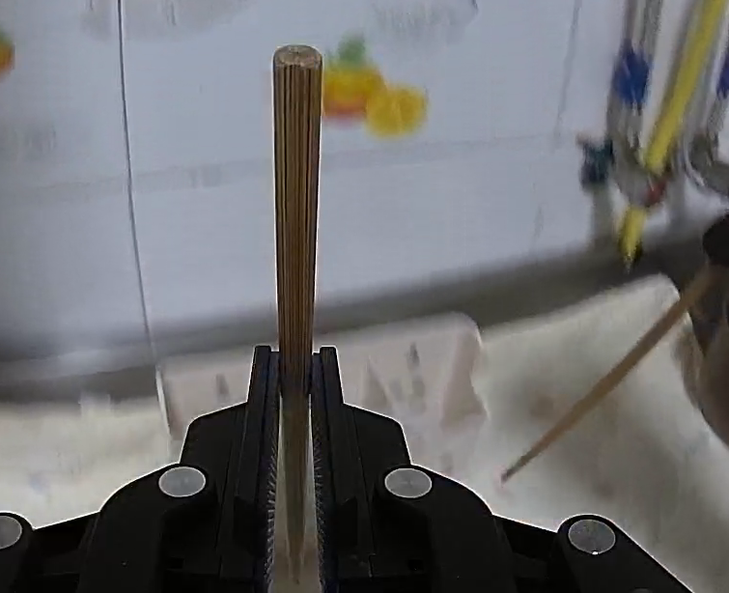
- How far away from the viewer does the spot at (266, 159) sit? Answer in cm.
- Depth: 36.2 cm.
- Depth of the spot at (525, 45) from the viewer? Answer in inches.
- Depth: 15.6 in.
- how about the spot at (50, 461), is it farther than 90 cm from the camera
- No.
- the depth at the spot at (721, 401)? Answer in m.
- Looks like 0.484 m.
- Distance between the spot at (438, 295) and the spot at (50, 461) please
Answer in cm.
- 31.5 cm or so.
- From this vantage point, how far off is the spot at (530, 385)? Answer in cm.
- That's 53.2 cm.
